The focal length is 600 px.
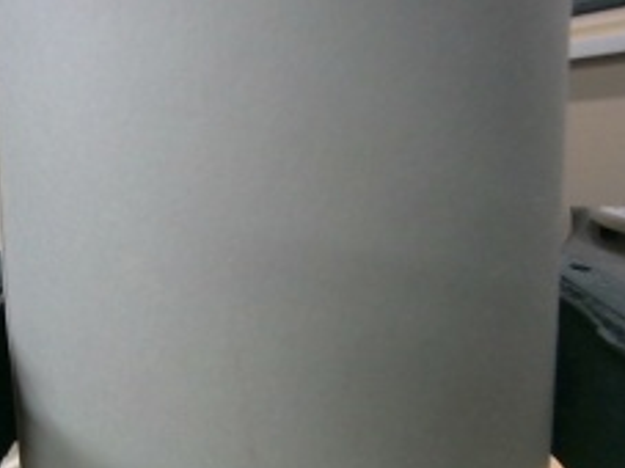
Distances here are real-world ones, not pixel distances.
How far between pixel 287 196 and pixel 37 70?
2.7 cm

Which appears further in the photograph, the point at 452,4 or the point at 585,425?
the point at 585,425

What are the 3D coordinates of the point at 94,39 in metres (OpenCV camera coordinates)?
(-0.019, -0.017, 0.051)

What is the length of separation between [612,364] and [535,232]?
2.1 cm

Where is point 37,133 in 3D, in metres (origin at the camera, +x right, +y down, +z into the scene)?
(-0.027, -0.010, 0.056)

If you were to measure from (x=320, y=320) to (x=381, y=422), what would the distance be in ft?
0.04

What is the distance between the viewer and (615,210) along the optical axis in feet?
6.34

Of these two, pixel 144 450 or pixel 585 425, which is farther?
pixel 585 425

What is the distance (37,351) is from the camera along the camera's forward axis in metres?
0.06

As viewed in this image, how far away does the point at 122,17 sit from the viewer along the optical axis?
0.05 metres

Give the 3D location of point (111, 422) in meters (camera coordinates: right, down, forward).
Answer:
(-0.021, 0.020, 0.060)

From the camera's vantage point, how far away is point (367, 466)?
6.1 centimetres

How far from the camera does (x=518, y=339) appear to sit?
68 millimetres

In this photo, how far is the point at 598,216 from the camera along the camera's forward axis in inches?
78.12

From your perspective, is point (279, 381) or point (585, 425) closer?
point (279, 381)

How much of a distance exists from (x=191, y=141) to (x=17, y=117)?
21 millimetres

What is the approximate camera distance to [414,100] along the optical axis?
5.4 centimetres

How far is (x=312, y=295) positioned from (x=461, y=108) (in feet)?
0.07

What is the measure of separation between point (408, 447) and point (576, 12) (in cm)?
170.0

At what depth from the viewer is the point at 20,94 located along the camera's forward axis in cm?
5.7

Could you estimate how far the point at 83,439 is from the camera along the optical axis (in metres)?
0.06
